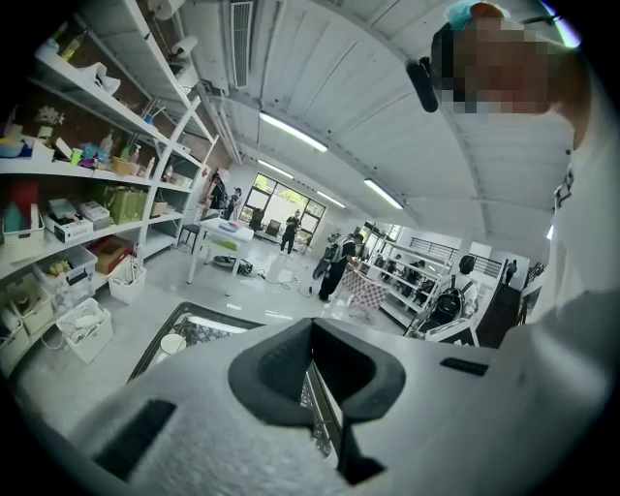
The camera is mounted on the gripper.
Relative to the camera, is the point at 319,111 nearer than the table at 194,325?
No
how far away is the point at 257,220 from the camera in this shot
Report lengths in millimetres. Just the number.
4881
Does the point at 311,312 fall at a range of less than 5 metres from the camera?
Yes
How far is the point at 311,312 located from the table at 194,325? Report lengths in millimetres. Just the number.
1983
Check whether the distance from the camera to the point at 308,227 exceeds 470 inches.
No
